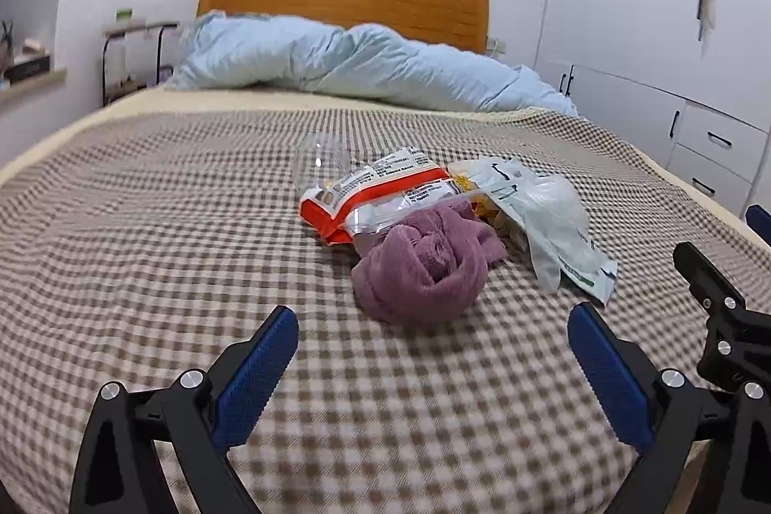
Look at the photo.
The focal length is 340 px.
- Can the hand, opened 6 inches, get around the purple cloth? (Y/N)
- Y
- Which is the closer of the two, the headboard or the purple cloth?
- The purple cloth
